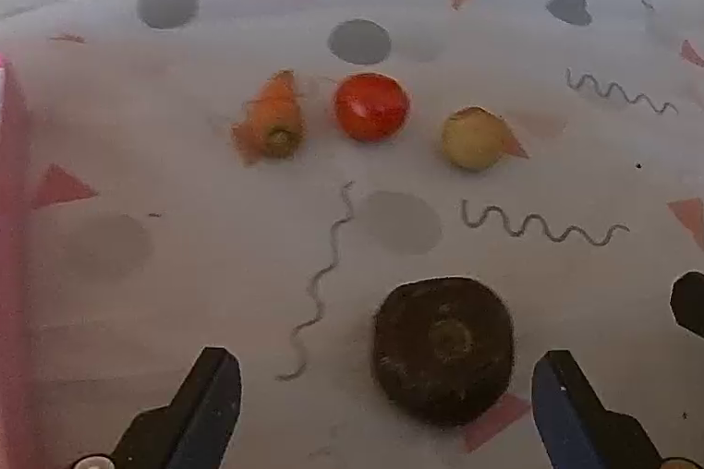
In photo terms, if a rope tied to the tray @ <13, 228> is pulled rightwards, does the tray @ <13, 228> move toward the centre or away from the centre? Toward the centre
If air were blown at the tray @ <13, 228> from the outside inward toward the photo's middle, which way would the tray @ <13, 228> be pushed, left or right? Right
